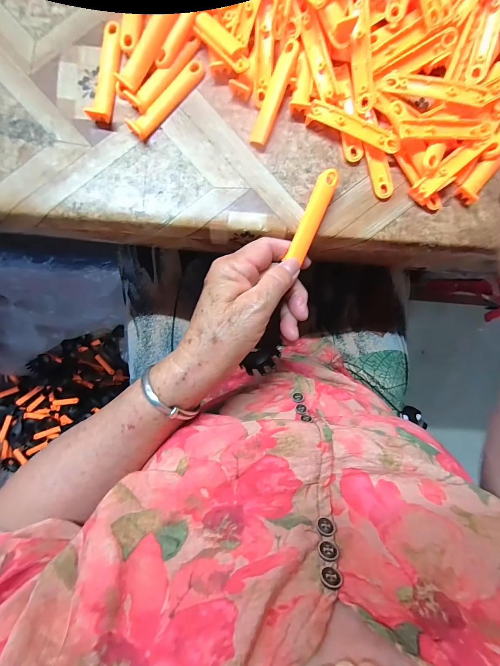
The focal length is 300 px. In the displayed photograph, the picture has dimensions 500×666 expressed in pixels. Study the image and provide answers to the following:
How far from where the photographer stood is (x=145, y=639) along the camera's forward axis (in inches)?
5.71

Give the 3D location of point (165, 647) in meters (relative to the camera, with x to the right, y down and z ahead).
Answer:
(-0.040, 0.148, 0.141)

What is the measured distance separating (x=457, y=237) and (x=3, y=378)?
1.14 meters

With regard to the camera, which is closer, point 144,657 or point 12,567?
point 144,657

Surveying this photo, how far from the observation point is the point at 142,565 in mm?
170

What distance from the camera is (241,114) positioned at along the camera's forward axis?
0.24 m

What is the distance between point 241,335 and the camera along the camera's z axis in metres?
0.21

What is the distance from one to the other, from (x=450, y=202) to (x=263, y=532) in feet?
0.94

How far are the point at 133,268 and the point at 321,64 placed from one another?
28.8 cm

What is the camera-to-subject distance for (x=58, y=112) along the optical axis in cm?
24.0

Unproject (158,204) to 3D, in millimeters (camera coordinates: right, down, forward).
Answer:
(-76, -106, 246)

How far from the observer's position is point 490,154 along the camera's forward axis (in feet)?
0.80

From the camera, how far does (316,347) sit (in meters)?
0.42

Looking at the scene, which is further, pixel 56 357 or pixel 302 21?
pixel 56 357

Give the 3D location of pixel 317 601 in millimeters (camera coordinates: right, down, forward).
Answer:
(34, 134, 149)

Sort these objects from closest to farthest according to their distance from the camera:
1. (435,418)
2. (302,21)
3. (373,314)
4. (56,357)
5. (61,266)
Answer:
(302,21) → (373,314) → (61,266) → (56,357) → (435,418)

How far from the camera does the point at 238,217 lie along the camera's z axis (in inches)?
9.78

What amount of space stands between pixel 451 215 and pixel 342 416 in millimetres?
196

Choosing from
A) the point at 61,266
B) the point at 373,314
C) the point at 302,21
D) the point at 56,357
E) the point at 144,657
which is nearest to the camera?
the point at 144,657

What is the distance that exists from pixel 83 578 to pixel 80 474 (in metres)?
0.08

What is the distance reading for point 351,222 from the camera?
25.1cm

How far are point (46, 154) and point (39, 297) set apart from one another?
1.652 feet
